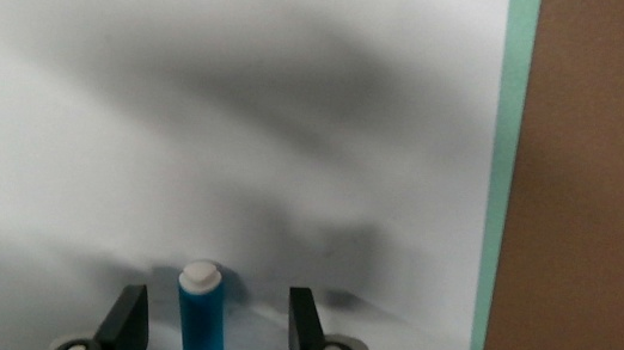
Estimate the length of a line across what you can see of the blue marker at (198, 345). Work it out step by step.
Physical span ≈ 1.4 cm
Edge pixels: (183, 346), (222, 345)
Apparent span = √((222 − 183)² + (346 − 345)²) = 39 px
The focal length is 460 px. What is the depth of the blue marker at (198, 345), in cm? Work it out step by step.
Depth = focal length × physical span / apparent span = 460 × 1.4 / 39 = 16.5 cm
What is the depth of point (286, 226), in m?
0.165
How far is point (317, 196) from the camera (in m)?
0.160
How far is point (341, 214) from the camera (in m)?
0.161
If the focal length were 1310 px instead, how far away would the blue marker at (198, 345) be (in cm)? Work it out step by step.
Depth = focal length × physical span / apparent span = 1310 × 1.4 / 39 = 47.0 cm
